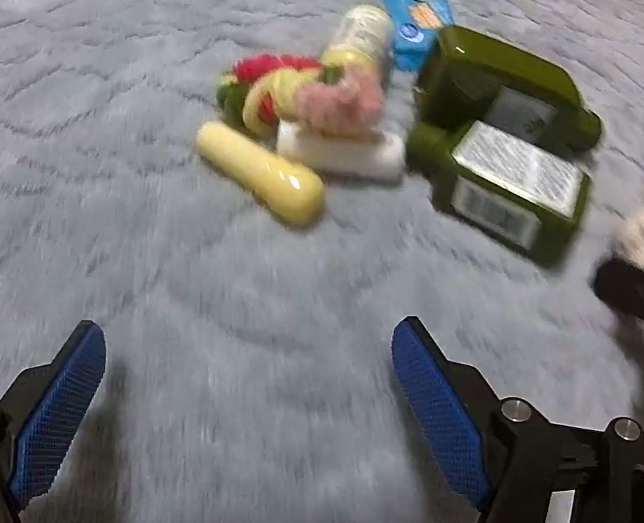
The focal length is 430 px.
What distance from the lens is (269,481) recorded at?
110 mm

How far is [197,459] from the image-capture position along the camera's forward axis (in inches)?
4.32

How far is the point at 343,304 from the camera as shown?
0.471ft

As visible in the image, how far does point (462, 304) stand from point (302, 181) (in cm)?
7.3

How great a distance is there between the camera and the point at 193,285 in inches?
5.51

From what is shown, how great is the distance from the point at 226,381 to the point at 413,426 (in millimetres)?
58

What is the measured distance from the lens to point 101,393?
0.114 m

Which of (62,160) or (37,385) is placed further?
(62,160)

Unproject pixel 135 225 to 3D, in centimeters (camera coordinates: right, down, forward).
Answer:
(-6.9, -1.3, 14.9)

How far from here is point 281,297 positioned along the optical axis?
0.142 meters

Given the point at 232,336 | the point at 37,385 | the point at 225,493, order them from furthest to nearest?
the point at 232,336 → the point at 225,493 → the point at 37,385

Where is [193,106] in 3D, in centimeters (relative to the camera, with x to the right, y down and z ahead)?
(-6.0, -7.3, 19.0)

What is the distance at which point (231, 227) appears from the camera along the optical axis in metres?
0.155

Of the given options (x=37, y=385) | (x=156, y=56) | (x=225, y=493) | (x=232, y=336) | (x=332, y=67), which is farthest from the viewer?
(x=156, y=56)

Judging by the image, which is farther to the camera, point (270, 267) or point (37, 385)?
point (270, 267)

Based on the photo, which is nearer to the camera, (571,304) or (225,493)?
(225,493)

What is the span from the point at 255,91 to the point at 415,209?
81 mm

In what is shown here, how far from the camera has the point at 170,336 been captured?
0.129 meters

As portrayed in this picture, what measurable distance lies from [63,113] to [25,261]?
0.090 meters

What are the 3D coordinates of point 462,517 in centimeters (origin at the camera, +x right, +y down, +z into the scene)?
(4.4, 7.7, 10.8)

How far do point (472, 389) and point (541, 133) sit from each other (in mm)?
147

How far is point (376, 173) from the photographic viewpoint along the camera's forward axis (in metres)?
0.174

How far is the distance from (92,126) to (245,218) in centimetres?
9.3
